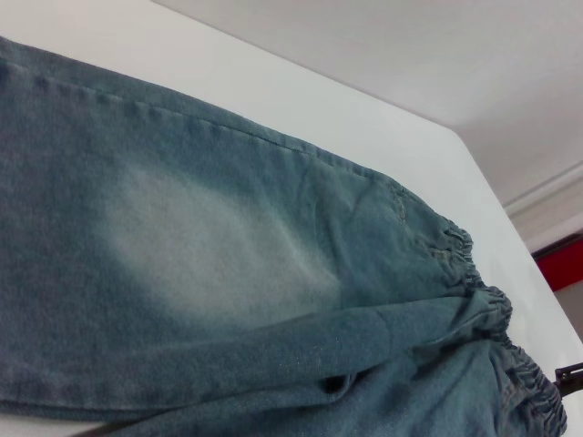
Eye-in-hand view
<question>the point at (508, 259) or the point at (17, 229) nearer to camera</question>
<answer>The point at (17, 229).</answer>
<question>what is distance of the point at (462, 118) to the camera</question>
<answer>77.2 cm.</answer>
<question>How much distance separates the camera from the point at (165, 269)?</question>
<answer>27.7 cm.</answer>
<question>Please report the distance between the lens and the point at (106, 277).</question>
<answer>25.0 cm.</answer>
<question>How far off is the point at (363, 98) from whoever took this picture?</question>
<answer>61.8 cm.</answer>
<question>Tell me how far it is between the point at (363, 98) and the point at (462, 118).</question>
<answer>22.1 cm.</answer>
